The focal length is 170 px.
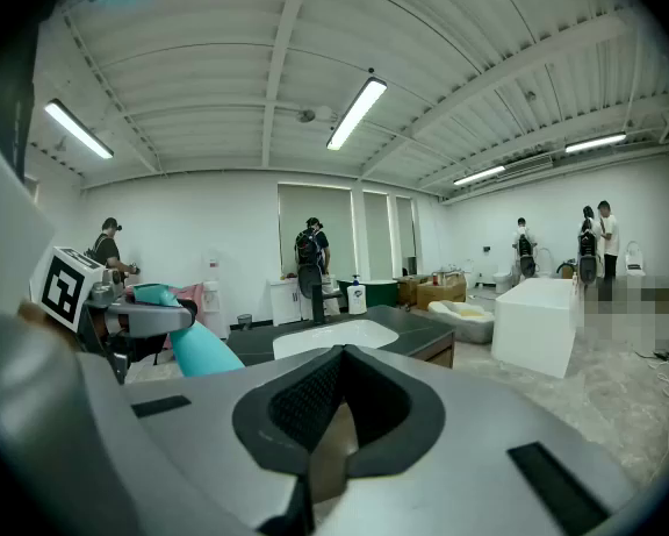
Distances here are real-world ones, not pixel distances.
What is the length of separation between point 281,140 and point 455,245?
509.9cm

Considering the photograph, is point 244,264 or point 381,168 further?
point 381,168

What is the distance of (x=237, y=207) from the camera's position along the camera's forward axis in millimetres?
2692

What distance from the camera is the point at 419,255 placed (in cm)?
432.7

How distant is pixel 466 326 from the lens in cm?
157.7

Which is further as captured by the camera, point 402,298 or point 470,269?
point 470,269

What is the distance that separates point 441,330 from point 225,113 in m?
2.878

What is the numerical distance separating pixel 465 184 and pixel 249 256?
17.946 ft

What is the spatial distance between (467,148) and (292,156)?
10.675 feet

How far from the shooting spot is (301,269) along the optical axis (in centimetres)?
236.3

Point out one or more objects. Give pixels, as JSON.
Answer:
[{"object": "teal bottle", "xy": [207, 351]}]

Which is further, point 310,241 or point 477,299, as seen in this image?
point 477,299

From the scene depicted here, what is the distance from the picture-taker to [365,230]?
367.3cm

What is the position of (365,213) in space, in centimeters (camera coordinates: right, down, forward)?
(68.7, -122.4, 377.8)

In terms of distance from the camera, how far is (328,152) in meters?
2.753

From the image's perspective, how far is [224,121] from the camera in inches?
64.17

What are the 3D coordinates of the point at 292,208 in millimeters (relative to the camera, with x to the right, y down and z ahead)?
(-802, -1104, 3145)

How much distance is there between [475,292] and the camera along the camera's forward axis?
3511mm
